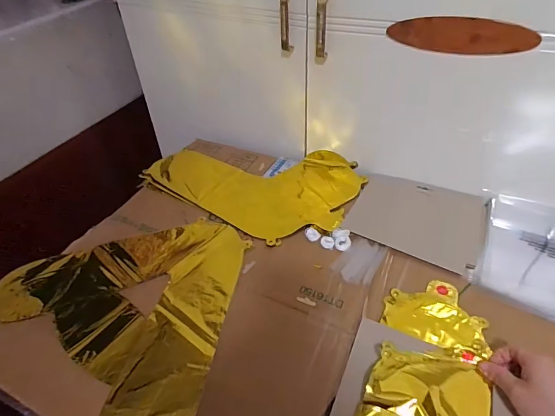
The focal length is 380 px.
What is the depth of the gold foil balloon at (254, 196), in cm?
74.2
